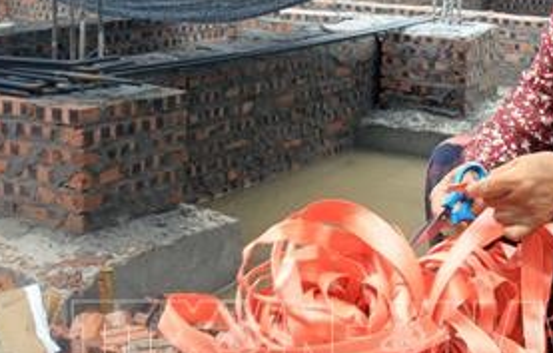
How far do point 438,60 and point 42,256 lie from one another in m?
3.69

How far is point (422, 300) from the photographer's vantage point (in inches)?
55.4

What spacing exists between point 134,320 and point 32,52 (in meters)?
2.79

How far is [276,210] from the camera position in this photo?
543cm

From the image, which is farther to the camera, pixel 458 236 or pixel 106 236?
pixel 106 236

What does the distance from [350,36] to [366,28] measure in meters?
0.35

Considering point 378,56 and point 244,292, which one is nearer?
point 244,292

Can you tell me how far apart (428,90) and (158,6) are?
7.90 feet

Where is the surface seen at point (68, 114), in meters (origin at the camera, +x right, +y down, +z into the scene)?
(-0.72, -0.22, 3.68)

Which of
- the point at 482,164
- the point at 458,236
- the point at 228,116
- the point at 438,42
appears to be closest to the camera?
the point at 458,236

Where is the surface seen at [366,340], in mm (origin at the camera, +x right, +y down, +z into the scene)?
(109, 197, 1294)

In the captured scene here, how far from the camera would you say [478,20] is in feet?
26.4

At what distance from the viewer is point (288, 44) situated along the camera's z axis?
576 cm

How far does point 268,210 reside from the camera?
5424mm

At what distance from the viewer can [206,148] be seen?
5361 mm

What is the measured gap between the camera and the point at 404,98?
6807mm

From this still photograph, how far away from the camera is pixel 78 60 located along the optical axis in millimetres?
4435

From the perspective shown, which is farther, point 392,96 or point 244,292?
point 392,96

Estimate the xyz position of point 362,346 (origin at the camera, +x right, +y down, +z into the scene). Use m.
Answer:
(0.10, 0.20, 1.29)

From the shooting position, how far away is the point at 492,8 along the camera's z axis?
38.8ft

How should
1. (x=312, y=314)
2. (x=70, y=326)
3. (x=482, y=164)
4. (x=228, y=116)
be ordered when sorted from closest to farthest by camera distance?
(x=312, y=314) → (x=482, y=164) → (x=70, y=326) → (x=228, y=116)

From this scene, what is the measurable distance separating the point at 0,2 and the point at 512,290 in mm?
10332

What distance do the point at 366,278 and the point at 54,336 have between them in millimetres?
1841
